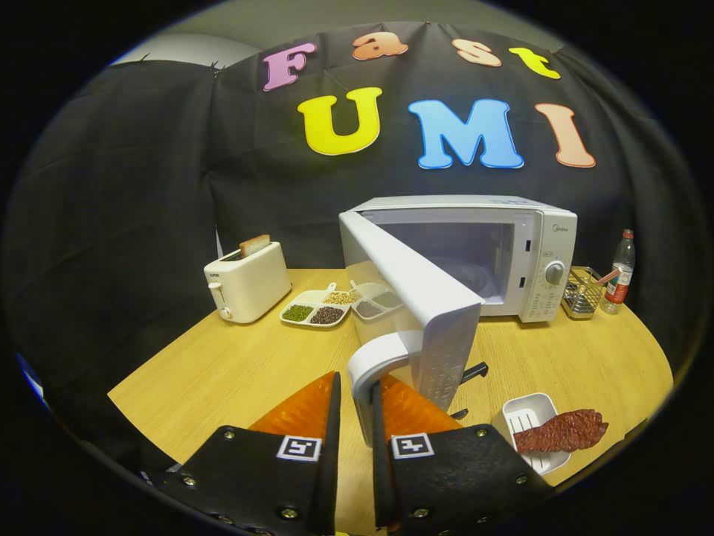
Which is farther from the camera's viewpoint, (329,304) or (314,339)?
(329,304)

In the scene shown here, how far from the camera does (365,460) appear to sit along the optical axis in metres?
0.187

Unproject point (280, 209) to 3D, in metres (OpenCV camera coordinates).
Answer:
(-0.289, -0.255, 0.865)

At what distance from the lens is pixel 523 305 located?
36.8cm

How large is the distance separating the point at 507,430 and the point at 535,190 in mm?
732

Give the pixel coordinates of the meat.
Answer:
(561, 430)

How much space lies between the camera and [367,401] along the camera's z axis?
4.58 inches

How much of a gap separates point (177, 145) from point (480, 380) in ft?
3.961

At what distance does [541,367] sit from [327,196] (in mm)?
814

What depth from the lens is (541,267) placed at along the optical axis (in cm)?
31.3

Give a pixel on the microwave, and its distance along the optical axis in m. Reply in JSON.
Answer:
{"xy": [505, 253], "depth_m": 0.387}

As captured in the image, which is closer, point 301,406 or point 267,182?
point 301,406

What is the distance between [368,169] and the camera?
748 millimetres

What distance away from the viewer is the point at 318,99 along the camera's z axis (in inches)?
27.06

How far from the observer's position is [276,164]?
31.68 inches

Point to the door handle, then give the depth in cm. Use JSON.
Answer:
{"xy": [370, 372], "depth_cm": 11.6}

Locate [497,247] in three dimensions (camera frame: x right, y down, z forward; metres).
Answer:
(0.287, -0.051, 0.441)

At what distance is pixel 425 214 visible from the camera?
36.2cm

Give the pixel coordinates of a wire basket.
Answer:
(583, 294)

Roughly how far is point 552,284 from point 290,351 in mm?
492

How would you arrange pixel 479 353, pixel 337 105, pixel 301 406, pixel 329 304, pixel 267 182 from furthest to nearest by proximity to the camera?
1. pixel 267 182
2. pixel 337 105
3. pixel 329 304
4. pixel 479 353
5. pixel 301 406
